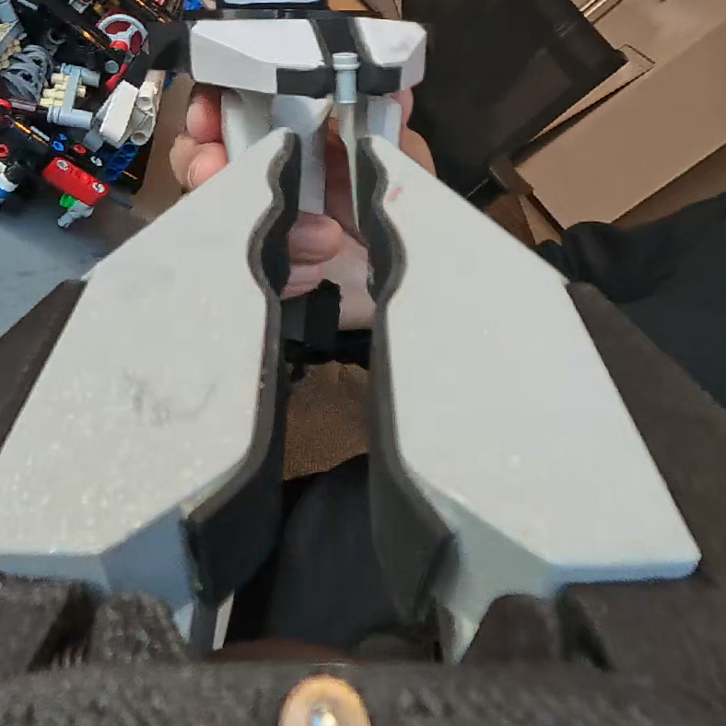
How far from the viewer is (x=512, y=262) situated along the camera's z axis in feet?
0.32

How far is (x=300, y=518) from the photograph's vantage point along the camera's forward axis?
324mm

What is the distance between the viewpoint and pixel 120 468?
0.244 ft

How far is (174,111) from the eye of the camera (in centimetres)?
43.3

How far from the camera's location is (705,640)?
65 millimetres

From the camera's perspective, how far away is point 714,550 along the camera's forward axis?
7.1 centimetres

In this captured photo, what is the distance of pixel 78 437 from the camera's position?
0.252 feet
